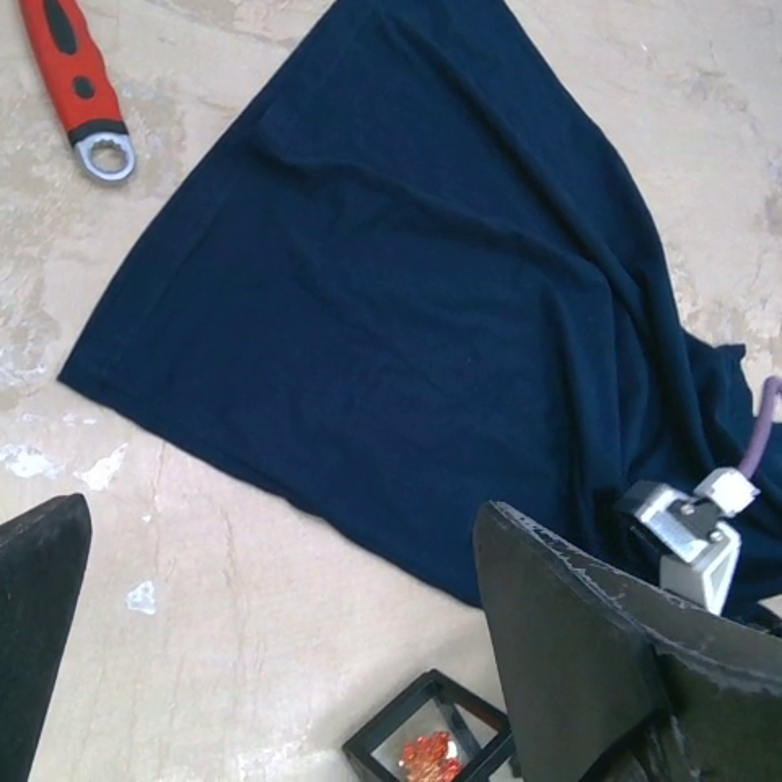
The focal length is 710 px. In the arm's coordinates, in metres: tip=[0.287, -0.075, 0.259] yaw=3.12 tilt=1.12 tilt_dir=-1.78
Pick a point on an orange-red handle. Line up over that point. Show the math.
Orange-red handle: pixel (59, 33)
Going straight down, the gripper lands at: (128, 546)
Gap right in the image: about -0.061 m
Gap up in the image: about 0.282 m
Image right, in the arm's axes = (cos(yaw), sin(yaw)) = (cos(3.12), sin(3.12)) = (-1.000, 0.022)
Image up, in the arm's axes = (-sin(yaw), cos(yaw)) = (-0.022, -1.000)
Move = gap right * image right + gap up * image up = -0.061 * (-1.000, 0.022) + 0.282 * (-0.022, -1.000) = (0.055, -0.283) m
Goal = tip + move = (0.287, -0.075) + (0.055, -0.283) = (0.342, -0.358) m
Length of the move = sqrt(0.055^2 + (-0.283)^2) = 0.288 m
Lined up to begin with (within 0.02 m)? 0.288 >= 0.02, so no
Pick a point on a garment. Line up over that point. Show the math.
Garment: pixel (385, 329)
Going straight down, the gripper lands at: (128, 546)
Gap right in the image: about 0.151 m
Gap up in the image: about 0.138 m
Image right, in the arm's axes = (cos(yaw), sin(yaw)) = (cos(3.12), sin(3.12)) = (-1.000, 0.022)
Image up, in the arm's axes = (-sin(yaw), cos(yaw)) = (-0.022, -1.000)
Move = gap right * image right + gap up * image up = 0.151 * (-1.000, 0.022) + 0.138 * (-0.022, -1.000) = (-0.154, -0.135) m
Goal = tip + move = (0.287, -0.075) + (-0.154, -0.135) = (0.133, -0.210) m
Length of the move = sqrt((-0.154)^2 + (-0.135)^2) = 0.205 m
Lined up to begin with (within 0.02 m)? 0.205 >= 0.02, so no
